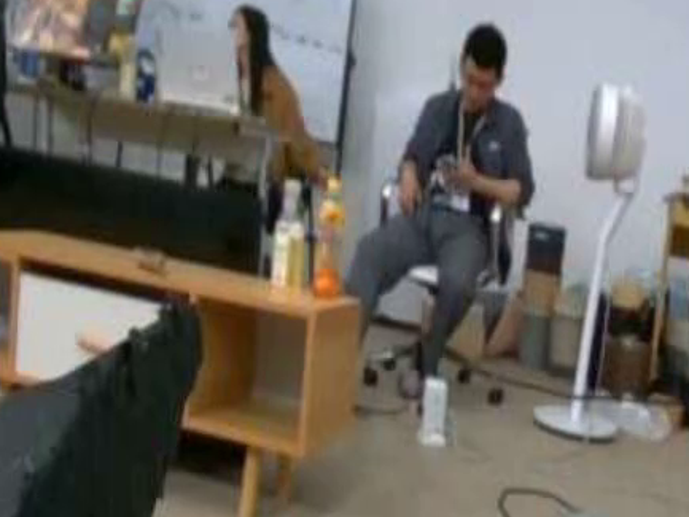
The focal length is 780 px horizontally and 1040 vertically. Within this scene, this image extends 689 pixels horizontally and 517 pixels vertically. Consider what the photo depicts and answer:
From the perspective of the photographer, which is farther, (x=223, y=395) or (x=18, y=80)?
(x=18, y=80)

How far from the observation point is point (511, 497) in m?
2.10

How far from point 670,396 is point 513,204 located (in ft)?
3.21

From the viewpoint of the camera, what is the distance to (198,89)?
3.09m

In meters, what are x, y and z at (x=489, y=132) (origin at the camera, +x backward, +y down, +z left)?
(-3.161, -0.387, -0.606)

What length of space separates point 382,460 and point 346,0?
2821mm

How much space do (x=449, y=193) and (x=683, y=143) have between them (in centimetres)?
180.0

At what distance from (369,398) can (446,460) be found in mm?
607

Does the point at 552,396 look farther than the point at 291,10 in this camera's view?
No

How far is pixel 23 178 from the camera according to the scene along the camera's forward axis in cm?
219.5

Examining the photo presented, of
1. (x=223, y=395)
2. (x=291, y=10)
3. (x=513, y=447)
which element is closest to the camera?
(x=223, y=395)

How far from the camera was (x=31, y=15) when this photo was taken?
333.1 cm

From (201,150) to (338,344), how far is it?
1.67 meters

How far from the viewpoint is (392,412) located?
2.75m

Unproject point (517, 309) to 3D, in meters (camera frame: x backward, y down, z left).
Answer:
(-3.993, 0.199, -0.925)

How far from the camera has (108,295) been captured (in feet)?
6.00

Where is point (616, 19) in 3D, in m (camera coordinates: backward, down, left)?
(-4.229, -1.005, -1.531)

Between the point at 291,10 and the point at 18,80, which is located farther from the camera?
the point at 291,10

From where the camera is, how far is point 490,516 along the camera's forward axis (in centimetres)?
193.6

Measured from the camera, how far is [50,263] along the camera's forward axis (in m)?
1.87

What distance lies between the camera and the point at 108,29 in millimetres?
3309

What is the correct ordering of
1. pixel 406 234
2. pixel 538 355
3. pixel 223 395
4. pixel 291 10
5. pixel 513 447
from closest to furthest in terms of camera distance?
pixel 223 395
pixel 513 447
pixel 406 234
pixel 538 355
pixel 291 10

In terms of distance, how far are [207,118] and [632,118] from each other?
1.60 m
